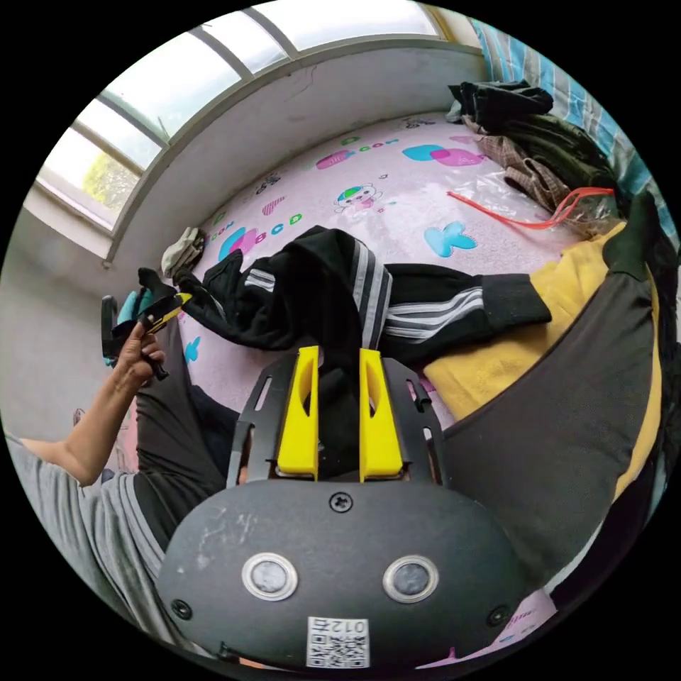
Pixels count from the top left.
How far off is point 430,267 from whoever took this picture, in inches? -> 10.2
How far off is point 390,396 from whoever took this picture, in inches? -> 3.3
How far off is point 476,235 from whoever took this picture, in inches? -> 10.6
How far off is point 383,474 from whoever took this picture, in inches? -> 2.3
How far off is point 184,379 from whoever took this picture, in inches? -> 15.6
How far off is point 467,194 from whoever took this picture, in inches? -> 11.7
